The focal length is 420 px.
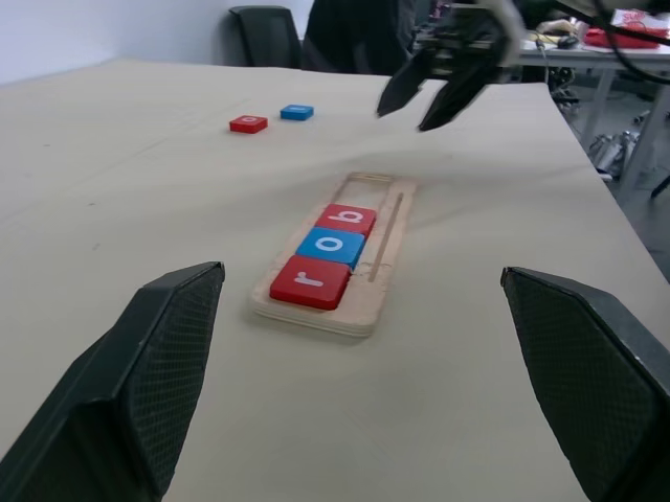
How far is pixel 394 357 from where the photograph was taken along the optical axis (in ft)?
0.563

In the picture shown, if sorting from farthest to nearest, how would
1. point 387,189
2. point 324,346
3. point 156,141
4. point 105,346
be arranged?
point 156,141, point 387,189, point 324,346, point 105,346

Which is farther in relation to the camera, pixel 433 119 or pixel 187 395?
pixel 433 119

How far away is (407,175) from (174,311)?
27.3 cm

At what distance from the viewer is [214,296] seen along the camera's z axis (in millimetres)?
97

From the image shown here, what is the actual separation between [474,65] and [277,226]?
0.598ft

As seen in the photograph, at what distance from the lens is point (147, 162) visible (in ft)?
1.137

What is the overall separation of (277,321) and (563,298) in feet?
0.448

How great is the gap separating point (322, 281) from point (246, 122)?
0.943ft

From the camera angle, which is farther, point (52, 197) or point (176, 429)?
point (52, 197)

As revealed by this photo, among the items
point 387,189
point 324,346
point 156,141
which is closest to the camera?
point 324,346

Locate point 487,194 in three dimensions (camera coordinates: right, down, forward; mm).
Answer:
(109, -43, 298)

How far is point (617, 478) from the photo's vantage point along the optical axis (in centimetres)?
6.2

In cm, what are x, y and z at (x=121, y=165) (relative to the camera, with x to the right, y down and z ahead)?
(-17.7, -7.3, 33.9)

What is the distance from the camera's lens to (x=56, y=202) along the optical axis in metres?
0.282

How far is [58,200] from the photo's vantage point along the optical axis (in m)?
0.284

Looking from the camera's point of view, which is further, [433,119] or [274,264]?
[433,119]

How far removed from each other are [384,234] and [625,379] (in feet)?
0.573

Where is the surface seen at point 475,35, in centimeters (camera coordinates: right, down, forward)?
(9.6, -15.1, 28.1)

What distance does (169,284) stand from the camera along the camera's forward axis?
77 millimetres

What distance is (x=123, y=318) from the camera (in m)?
0.068

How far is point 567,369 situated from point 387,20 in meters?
1.012

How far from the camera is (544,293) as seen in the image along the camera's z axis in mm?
83
